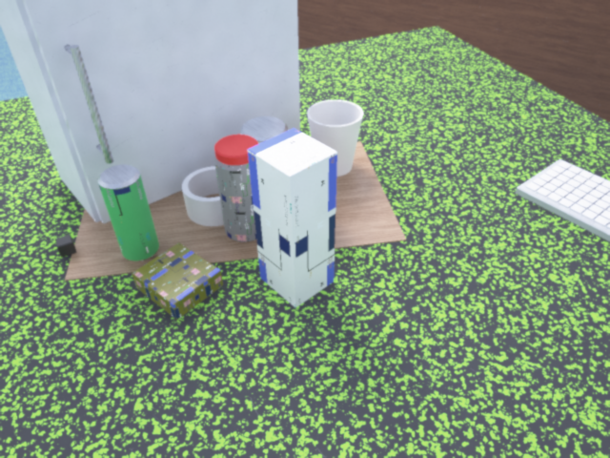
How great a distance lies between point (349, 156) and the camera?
864 mm

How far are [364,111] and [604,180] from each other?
0.463m

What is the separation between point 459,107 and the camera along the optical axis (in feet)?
3.526

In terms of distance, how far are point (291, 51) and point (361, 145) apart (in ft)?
0.713

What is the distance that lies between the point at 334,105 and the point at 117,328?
1.638 ft

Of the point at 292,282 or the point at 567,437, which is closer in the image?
the point at 567,437

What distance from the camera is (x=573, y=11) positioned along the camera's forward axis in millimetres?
2508

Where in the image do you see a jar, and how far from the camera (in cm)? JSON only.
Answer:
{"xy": [235, 186], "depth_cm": 68.6}

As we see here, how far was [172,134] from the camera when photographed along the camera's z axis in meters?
0.791

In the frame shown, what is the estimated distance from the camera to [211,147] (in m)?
0.851

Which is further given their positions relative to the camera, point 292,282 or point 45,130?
point 45,130

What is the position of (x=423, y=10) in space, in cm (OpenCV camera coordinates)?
(67.2, -123.3, 290.6)

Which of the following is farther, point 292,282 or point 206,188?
point 206,188

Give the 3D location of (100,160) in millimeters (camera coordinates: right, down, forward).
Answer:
(-293, -98, 736)

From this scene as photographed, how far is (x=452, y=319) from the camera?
0.645 m

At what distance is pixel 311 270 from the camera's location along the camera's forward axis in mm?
645

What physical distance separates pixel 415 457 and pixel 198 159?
55.8 centimetres

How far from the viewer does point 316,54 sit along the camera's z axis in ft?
4.272
